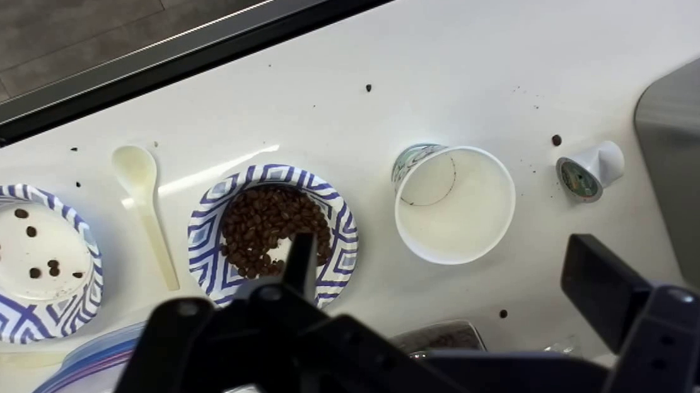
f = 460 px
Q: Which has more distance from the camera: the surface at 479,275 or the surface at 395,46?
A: The surface at 479,275
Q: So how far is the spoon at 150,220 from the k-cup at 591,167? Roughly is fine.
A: About 16in
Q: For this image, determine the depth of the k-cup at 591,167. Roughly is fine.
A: About 16in
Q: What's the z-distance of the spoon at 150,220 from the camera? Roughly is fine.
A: About 17in
